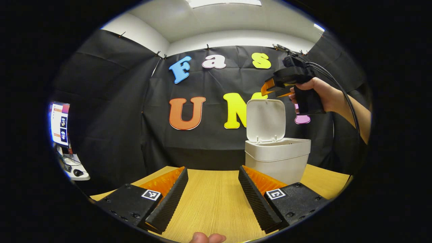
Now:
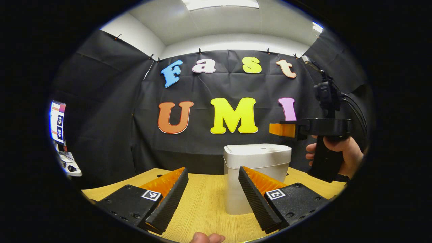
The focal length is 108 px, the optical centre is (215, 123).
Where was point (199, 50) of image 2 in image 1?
[207, 46]
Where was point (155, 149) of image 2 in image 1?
[167, 146]
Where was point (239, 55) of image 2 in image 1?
[248, 51]
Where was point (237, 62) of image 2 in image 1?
[247, 58]
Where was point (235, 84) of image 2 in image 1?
[246, 79]
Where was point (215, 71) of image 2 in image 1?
[225, 66]
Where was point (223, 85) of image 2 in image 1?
[234, 80]
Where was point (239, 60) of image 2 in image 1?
[248, 55]
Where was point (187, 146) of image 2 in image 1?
[201, 142]
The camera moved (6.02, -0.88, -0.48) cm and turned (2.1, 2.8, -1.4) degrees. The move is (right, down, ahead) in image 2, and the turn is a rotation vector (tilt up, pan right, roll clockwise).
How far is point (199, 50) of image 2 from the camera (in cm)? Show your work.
In image 1: (207, 46)
Lens distortion: too large to triangulate
Estimated depth ≈ 85.2 cm
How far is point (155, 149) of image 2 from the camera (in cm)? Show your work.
In image 1: (167, 146)
Lens distortion: too large to triangulate
Estimated depth ≈ 71.8 cm
